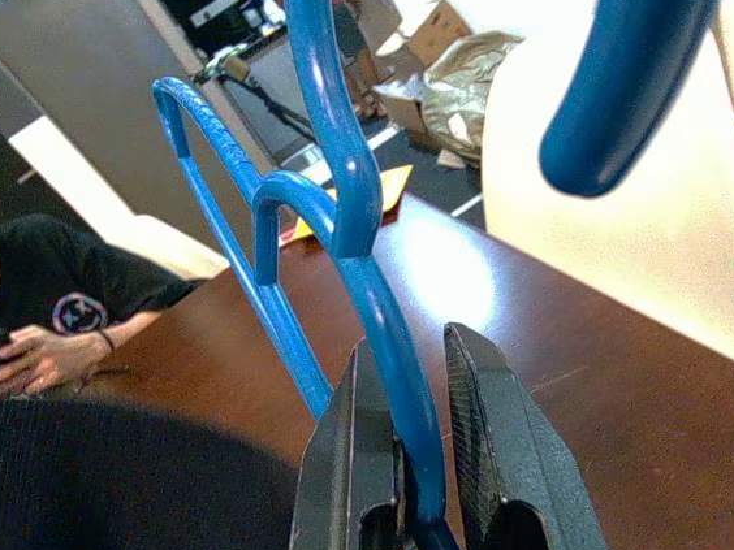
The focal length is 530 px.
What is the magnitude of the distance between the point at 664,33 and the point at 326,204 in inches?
1.97

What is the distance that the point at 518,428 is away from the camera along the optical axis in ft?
0.241

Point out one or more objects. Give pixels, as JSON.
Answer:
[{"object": "blue hanger", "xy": [349, 208]}]

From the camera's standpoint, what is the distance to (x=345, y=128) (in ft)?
0.227

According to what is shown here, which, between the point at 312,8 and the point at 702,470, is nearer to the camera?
the point at 312,8

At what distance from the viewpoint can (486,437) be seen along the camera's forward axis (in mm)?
72

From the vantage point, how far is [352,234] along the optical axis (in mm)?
73

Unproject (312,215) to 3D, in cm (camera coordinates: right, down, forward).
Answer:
(-0.8, -0.9, 8.2)

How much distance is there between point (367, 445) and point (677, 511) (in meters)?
0.198

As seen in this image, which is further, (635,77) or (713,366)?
(713,366)

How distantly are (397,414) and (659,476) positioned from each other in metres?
0.201

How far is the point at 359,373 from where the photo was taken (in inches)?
3.49

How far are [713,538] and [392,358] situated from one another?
198mm

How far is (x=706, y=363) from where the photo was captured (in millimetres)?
249

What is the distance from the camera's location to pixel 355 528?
0.063 m

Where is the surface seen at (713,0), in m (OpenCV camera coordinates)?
(0.043, -0.034, 0.063)

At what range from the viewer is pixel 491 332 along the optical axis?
0.342m

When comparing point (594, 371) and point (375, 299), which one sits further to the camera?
point (594, 371)
